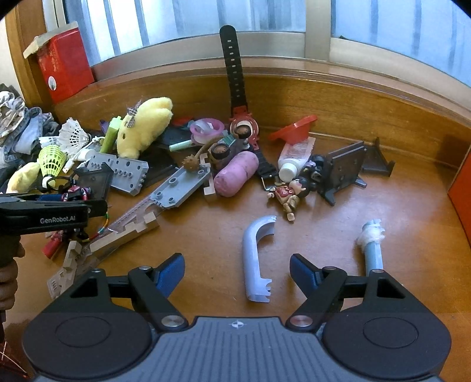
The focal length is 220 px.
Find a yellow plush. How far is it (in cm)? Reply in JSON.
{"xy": [152, 117], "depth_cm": 24.6}
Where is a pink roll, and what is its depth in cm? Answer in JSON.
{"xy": [231, 178], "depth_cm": 21.2}
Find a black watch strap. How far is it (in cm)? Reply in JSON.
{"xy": [228, 35], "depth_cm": 18.6}
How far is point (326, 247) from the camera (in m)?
0.181
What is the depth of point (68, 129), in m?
0.292
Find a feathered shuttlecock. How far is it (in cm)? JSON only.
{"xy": [72, 138], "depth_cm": 30.0}
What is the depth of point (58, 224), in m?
0.136
